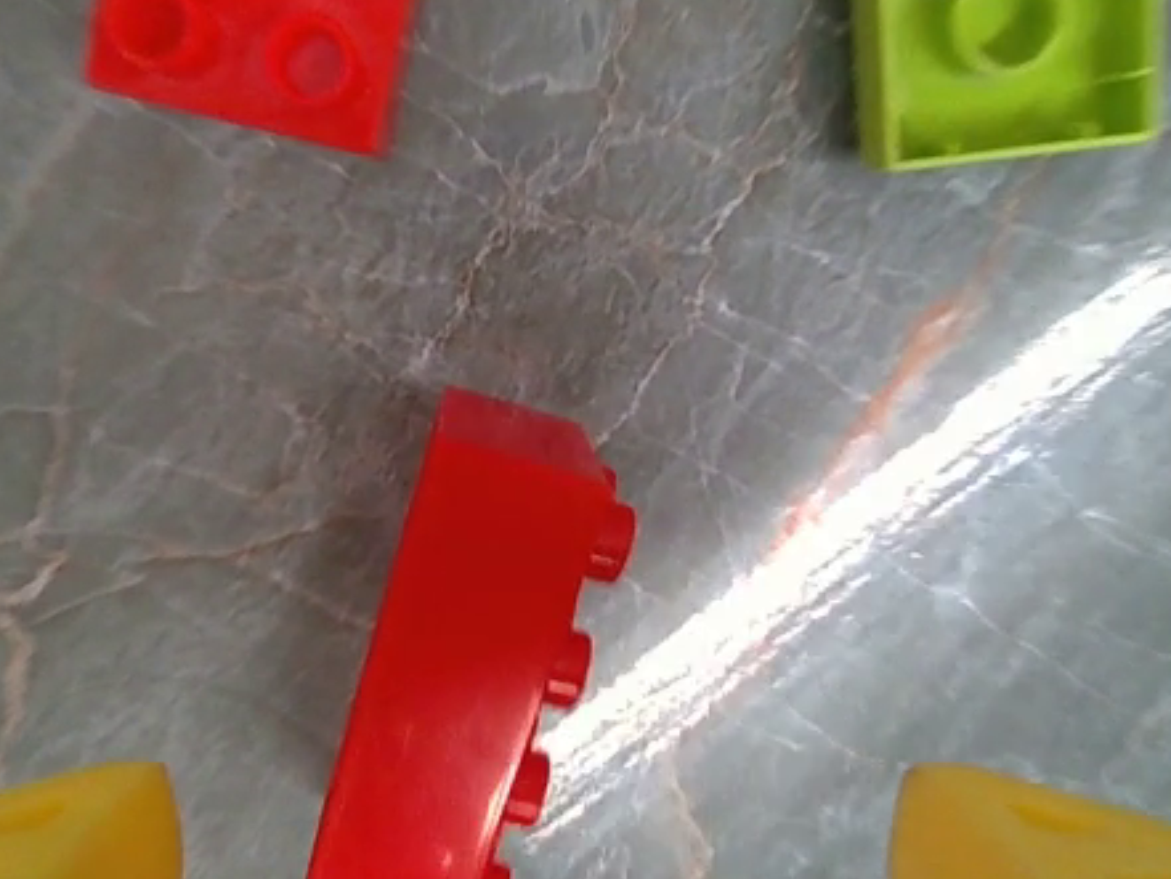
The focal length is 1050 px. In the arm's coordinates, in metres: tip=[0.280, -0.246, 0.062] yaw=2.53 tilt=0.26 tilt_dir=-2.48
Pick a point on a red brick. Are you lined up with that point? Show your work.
Red brick: at (458, 689)
Where the gripper would land: (518, 707)
Error right in the image ~ -0.006 m
Error up in the image ~ 0.003 m
Image right, in the arm's axes = (cos(yaw), sin(yaw)) = (cos(2.53), sin(2.53)) = (-0.819, 0.574)
Image up, in the arm's axes = (-sin(yaw), cos(yaw)) = (-0.574, -0.819)
Move = error right * image right + error up * image up = -0.006 * (-0.819, 0.574) + 0.003 * (-0.574, -0.819) = (0.003, -0.006) m
New position = tip + move = (0.280, -0.246) + (0.003, -0.006) = (0.283, -0.252) m
Length of the move = sqrt(0.003**2 + (-0.006)**2) = 0.007 m
Lined up (within 0.02 m)? 0.007 < 0.02, so yes
